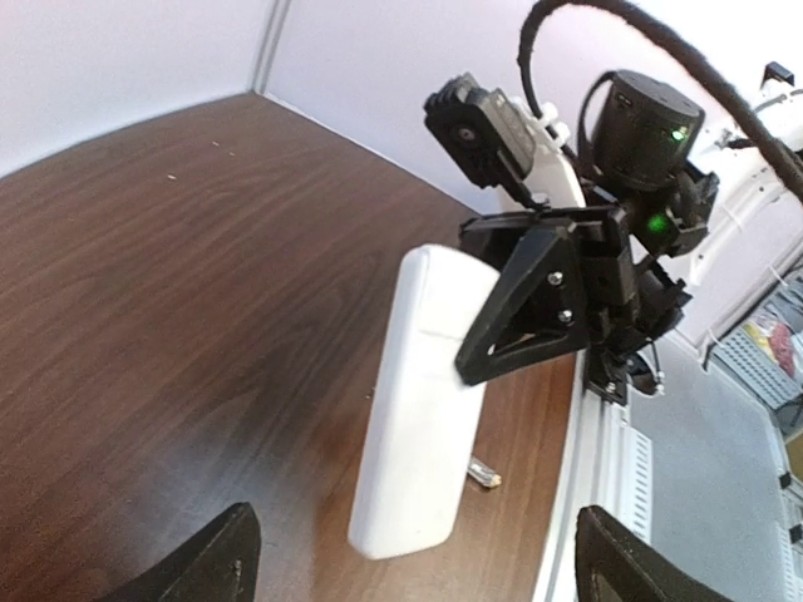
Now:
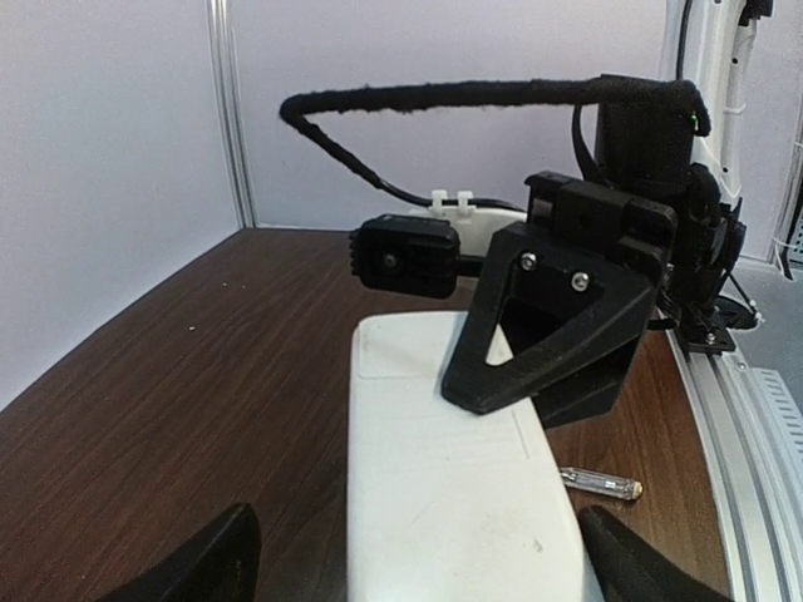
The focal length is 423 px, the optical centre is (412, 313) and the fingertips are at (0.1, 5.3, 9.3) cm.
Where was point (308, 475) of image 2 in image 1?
[234, 362]
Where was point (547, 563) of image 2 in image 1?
[438, 528]
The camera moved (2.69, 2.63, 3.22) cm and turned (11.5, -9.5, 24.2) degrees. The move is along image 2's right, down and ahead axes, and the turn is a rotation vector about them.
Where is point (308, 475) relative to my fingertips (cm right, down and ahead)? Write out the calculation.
Match in image 1: (234, 362)
Lens distortion: small
With the camera's turn undone = (234, 362) rotated by (-11.5, 9.5, -24.2) degrees = (355, 501)
Disparity in x = 355 - 308 = 47 px
Pixels from centre = 355 - 412 = -57 px
Depth = (focal length × move right - pixels from centre × move ahead) / disparity = (423 × 2.69 - (-57) × 3.22) / 47 = (1137.87 - (-183.54)) / 47 = 1321.41 / 47 = 28.1 cm
Right of the camera ≈ -7.5 cm
Down from the camera ≈ 11.6 cm
From the fingertips = (right, down, depth) - fingertips = (-7.5, 11.6, 28.1) - (0.1, 5.3, 9.3) = (-7.6, 6.3, 18.8) cm
Between the fingers? no
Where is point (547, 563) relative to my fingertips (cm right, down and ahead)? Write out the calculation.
Match in image 1: (438, 528)
Lens distortion: too large to triangulate
Estimated depth ≈ 7.3 cm
Right of the camera ≈ 2.8 cm
Down from the camera ≈ 5.1 cm
From the fingertips = (right, down, depth) - fingertips = (2.8, 5.1, 7.3) - (0.1, 5.3, 9.3) = (2.7, -0.2, -2.0) cm
Between the fingers? maybe
